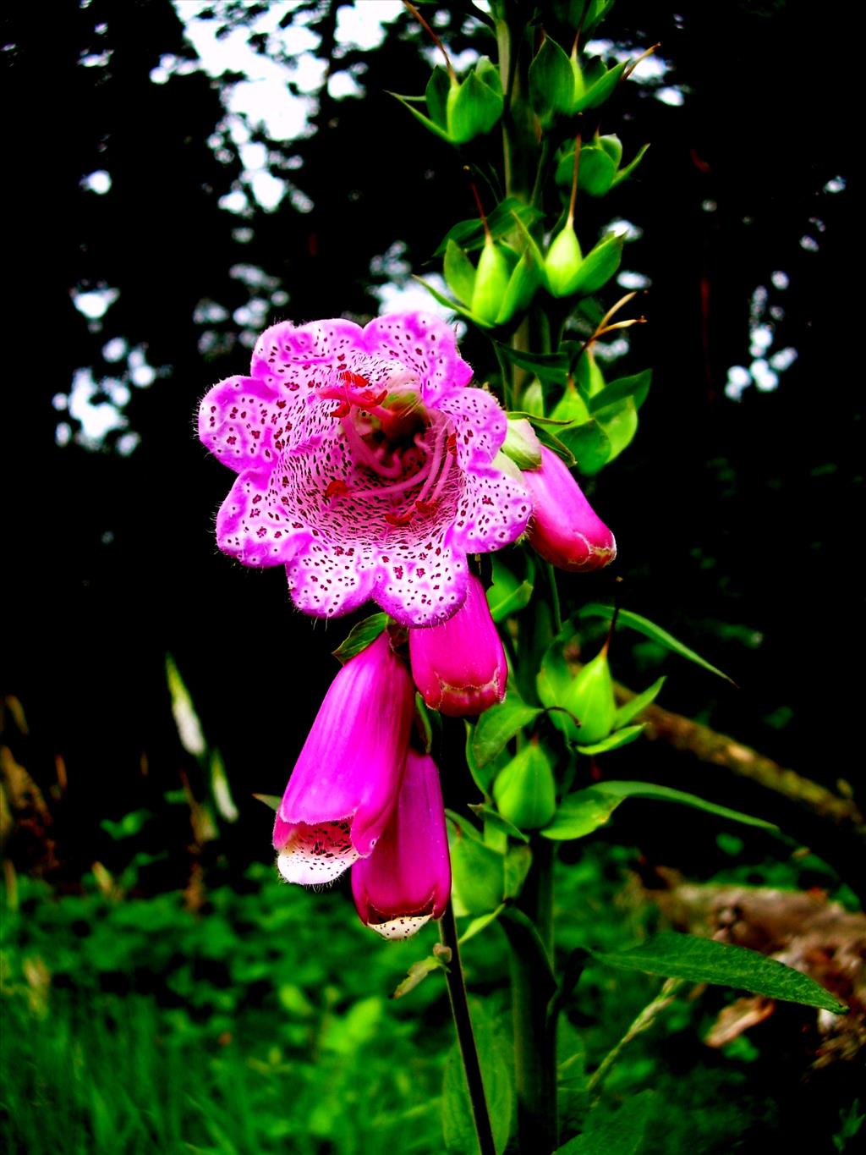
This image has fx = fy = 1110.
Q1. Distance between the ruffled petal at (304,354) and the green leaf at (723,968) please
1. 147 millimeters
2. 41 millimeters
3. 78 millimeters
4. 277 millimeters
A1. 1. 147 millimeters

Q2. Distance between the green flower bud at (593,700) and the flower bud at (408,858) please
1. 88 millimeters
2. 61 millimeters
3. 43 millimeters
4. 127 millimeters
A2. 2. 61 millimeters

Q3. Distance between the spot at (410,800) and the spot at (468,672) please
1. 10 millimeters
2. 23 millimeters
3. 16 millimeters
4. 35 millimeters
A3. 4. 35 millimeters

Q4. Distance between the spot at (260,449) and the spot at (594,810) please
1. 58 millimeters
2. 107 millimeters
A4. 2. 107 millimeters

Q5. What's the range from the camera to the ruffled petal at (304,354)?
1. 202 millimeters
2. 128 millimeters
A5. 1. 202 millimeters

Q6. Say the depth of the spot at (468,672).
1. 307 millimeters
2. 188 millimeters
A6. 2. 188 millimeters

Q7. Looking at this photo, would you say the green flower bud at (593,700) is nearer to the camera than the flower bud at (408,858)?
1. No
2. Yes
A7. 1. No

